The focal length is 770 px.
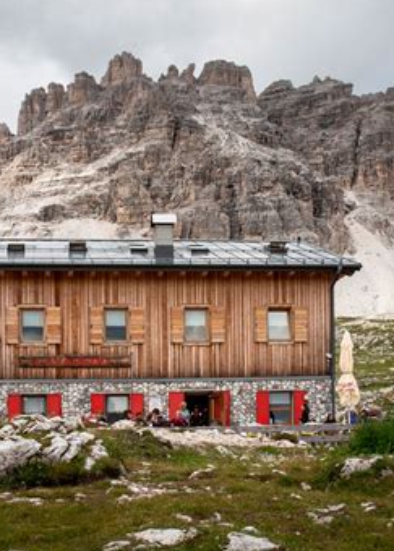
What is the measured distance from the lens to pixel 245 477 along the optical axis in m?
19.4

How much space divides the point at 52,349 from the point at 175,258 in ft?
22.4

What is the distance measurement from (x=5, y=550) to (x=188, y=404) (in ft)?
79.8

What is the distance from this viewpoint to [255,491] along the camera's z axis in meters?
17.2

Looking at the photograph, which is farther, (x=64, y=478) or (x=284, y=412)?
(x=284, y=412)

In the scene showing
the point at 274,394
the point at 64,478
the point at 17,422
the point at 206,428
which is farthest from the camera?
the point at 274,394

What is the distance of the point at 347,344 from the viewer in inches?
1249

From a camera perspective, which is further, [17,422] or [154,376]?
[154,376]

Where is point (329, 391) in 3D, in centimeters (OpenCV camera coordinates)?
(594, 515, 3551)

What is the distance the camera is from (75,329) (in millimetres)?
33814

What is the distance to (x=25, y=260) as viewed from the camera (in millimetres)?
33560

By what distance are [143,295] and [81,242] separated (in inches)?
188

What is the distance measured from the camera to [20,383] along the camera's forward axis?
109 feet

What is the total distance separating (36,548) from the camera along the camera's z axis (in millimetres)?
12251

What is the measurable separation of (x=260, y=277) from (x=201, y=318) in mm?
3230

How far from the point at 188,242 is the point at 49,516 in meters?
28.6

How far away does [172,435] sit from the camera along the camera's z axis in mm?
27056

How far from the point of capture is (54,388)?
3359 centimetres

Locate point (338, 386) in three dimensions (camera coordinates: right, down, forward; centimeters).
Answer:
(547, 428, 3076)

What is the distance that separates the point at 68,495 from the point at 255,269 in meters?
19.6

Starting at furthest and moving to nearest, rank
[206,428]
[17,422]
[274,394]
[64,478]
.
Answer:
1. [274,394]
2. [206,428]
3. [17,422]
4. [64,478]

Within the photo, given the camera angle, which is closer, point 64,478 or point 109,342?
point 64,478

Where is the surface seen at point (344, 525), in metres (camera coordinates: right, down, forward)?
(2.55, 4.32, 14.01)
